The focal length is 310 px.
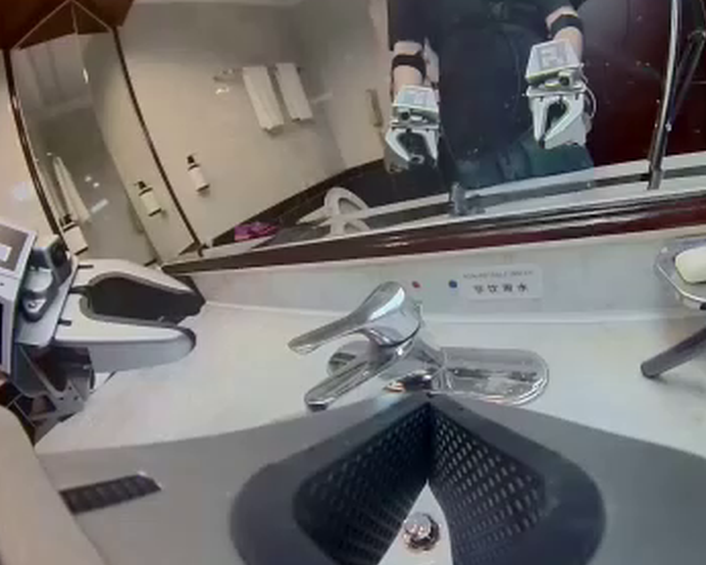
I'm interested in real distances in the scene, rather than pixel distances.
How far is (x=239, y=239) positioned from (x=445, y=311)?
4.341 feet

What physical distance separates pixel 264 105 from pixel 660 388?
187.6 cm

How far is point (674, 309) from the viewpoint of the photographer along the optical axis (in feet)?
0.67

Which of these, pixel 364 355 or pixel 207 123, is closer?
pixel 364 355

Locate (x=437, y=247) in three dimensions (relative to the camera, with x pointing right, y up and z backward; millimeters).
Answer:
(93, 38, -332)

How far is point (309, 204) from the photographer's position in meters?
1.82

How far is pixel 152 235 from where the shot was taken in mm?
1318

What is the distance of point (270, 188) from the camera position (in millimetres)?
1680

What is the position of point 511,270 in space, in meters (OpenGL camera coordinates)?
(0.166, 0.010, -0.297)

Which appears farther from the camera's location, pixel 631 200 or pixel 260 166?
pixel 260 166

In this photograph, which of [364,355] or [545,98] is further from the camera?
[545,98]

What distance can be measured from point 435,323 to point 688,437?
29.8 centimetres

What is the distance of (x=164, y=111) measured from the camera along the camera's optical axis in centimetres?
125.7

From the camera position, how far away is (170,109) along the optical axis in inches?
50.09

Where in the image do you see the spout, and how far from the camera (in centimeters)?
[360, 370], 27.4 centimeters

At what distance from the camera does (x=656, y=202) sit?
0.573ft

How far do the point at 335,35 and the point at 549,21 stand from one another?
1534 millimetres

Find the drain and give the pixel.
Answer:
(421, 533)

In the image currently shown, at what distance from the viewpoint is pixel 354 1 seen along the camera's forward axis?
4.583 ft
